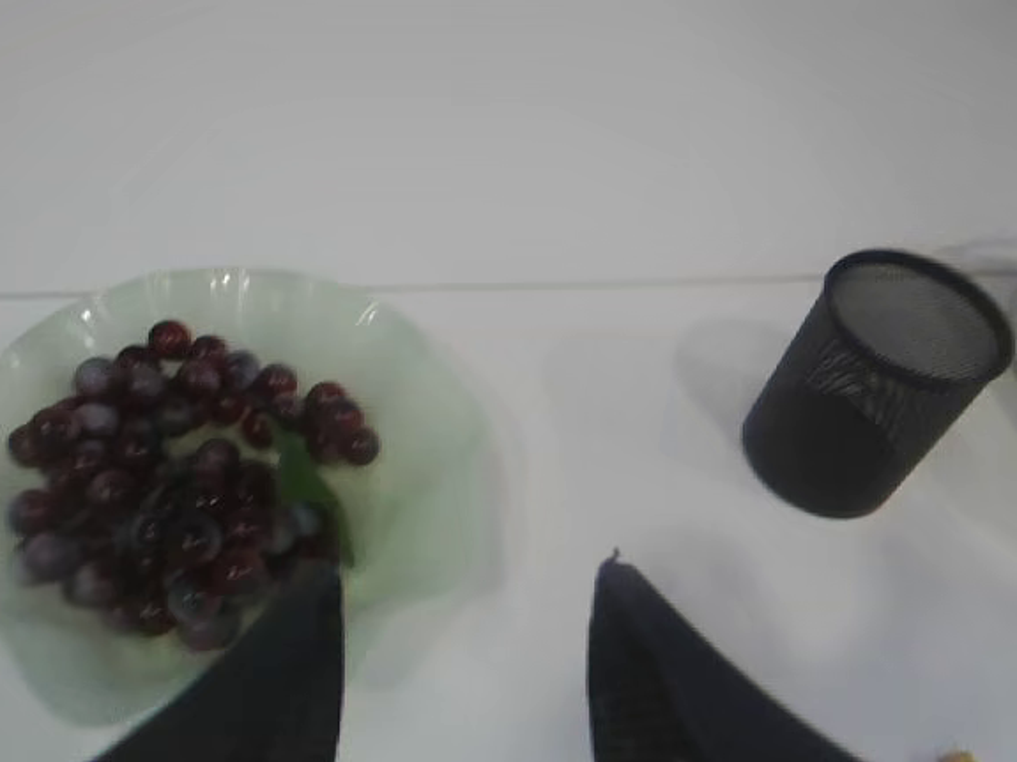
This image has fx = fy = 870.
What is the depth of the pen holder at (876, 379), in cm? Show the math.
True size: about 13.1 cm
Edges: (766, 486), (960, 273)
Size in pixels = sqrt((960 - 766)^2 + (486 - 273)^2) = 288 px
Distance from the camera = focal length * true size / size in pixels = 870 * 13.1 / 288 = 39.6 cm
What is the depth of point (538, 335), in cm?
49.0
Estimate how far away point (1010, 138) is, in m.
0.689
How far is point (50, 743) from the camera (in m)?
0.322
